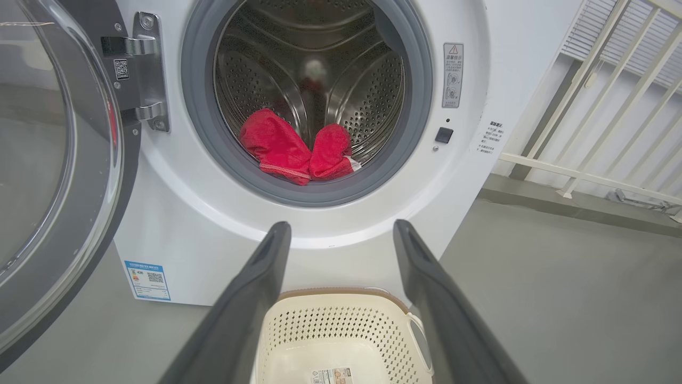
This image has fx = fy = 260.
Input: If I'm looking through this camera, how far away is the white washing machine at (176, 224), in mm?
Output: Somewhere near 439 mm.
Input: Give the depth of point (358, 76) relative to the camera. In mm, please.
Output: It's roughly 661 mm from the lens.
Input: depth from camera for the cream basket at (341, 335)
In mm, please.
Output: Estimated at 596 mm.
